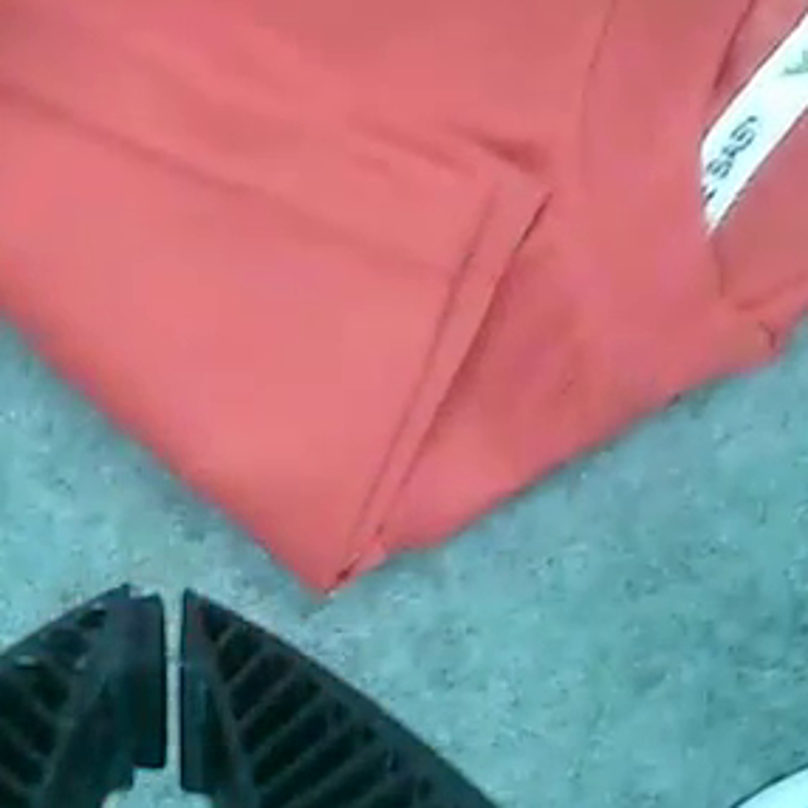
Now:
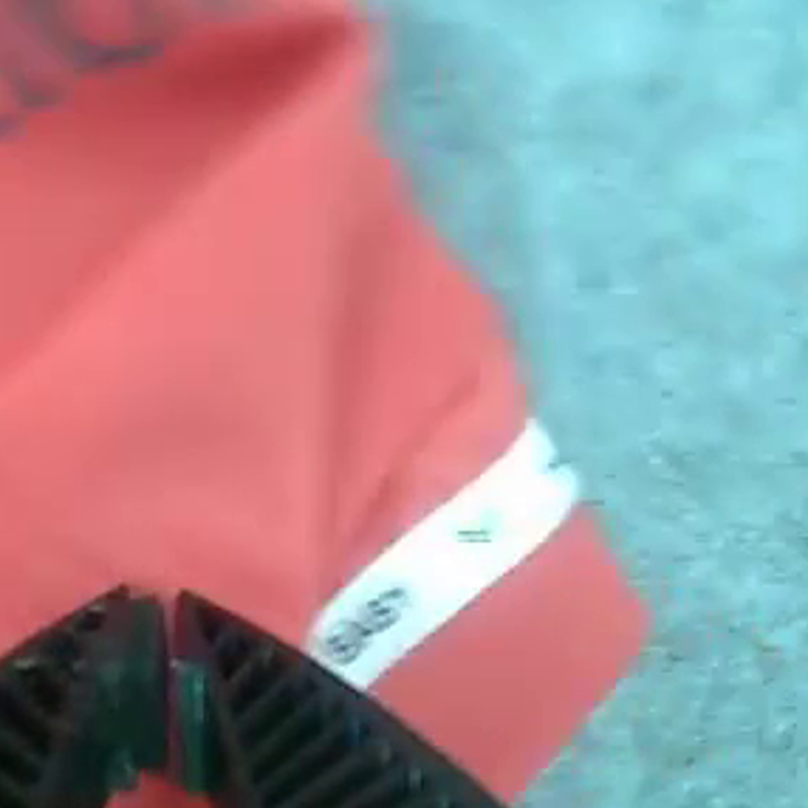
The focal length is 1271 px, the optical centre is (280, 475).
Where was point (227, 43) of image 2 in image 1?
out of view
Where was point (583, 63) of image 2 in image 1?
out of view
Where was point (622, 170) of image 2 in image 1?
out of view
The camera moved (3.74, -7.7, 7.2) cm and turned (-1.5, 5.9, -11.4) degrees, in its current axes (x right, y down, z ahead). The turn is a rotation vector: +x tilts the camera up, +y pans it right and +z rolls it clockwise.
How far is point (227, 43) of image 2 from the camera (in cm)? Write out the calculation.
Match in image 1: out of view, so can't triangulate
Depth by eye ≈ 13.7 cm
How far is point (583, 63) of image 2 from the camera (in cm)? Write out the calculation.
Match in image 1: out of view, so can't triangulate
Depth by eye ≈ 14.7 cm
